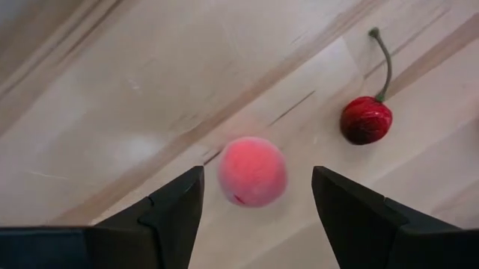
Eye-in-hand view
TCP aim correction toward the cherry at [366, 120] = right 1.9 inches, up 0.9 inches
forward reach from fingertips to the cherry at [366, 120] = 0.5 inches
sideways move to the pink ball at [252, 171] = left 0.2 inches
